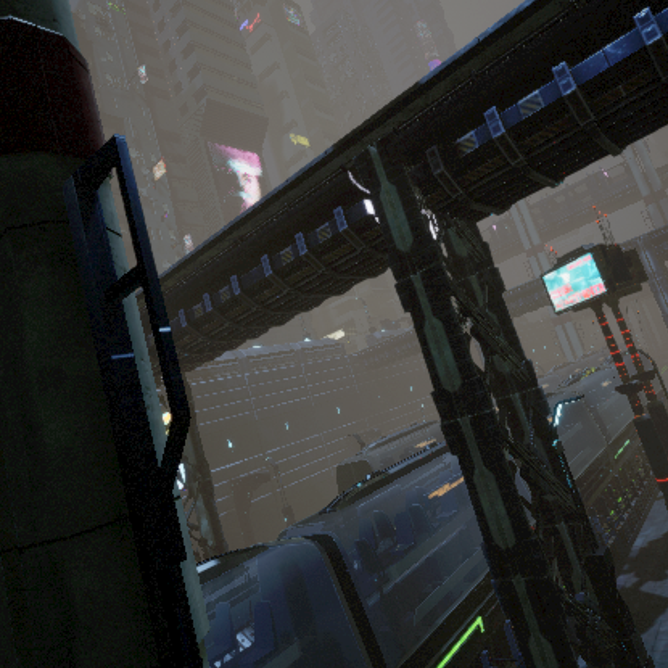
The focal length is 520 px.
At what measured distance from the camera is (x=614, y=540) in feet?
51.0

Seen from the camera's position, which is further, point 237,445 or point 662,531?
point 237,445

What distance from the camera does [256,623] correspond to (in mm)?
9324

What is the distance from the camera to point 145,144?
185ft

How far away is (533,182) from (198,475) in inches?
633

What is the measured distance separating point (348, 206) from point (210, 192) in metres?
51.6

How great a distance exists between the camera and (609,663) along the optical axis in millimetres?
10989

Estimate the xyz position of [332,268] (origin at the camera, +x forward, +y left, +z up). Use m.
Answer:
(12.76, -0.01, 1.69)

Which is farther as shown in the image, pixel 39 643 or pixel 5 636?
pixel 5 636

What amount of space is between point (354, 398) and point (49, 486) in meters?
45.4

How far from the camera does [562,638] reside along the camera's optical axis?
29.6 ft

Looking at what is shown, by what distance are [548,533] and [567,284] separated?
8358mm

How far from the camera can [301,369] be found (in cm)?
4466

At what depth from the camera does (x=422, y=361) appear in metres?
57.8

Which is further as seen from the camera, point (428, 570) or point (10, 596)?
point (428, 570)

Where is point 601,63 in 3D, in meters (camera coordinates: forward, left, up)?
(7.67, -4.32, 4.38)

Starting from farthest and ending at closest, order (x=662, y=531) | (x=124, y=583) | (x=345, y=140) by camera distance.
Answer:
(x=662, y=531) > (x=345, y=140) > (x=124, y=583)

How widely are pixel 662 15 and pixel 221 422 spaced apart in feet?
114

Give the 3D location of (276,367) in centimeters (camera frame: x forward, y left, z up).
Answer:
(4310, 453, -258)

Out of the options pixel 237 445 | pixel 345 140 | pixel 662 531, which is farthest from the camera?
pixel 237 445

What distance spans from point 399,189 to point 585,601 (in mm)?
8932

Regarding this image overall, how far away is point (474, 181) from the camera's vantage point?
987 cm

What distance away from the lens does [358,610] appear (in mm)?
10096
